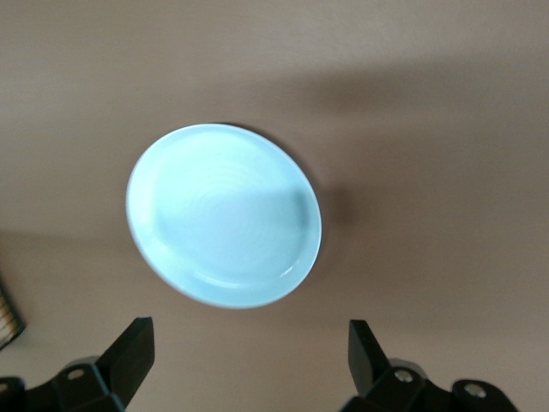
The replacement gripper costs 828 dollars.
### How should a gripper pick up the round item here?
Grip it gently by the rim and keep it level as it lifts.

### Is the plate at (225, 215) positioned to the left or right of the gripper in this frame? Reply in plain English.
left

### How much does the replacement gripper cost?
828 dollars

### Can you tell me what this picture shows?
A pale blue plate sits on a plain beige surface, with two black gripper fingers at the bottom and part of a dark-edged object at the left.

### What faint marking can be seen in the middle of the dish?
Faint concentric rings

